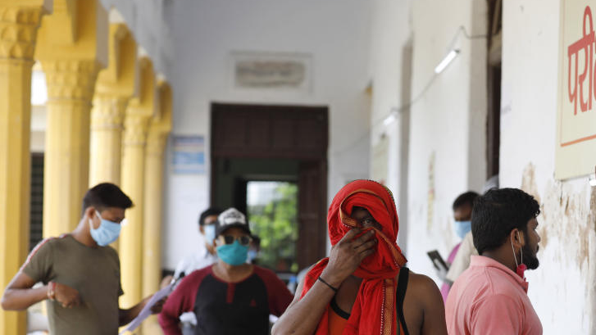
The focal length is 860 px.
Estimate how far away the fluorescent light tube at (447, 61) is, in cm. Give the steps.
Edges: (458, 48), (434, 73)
True size ≈ 27.1 cm
Size in pixels = √((458 − 434)² + (73 − 48)²) = 35 px
Distance from the camera = focal length × true size / size in pixels = 860 × 27.1 / 35 = 665.9 cm
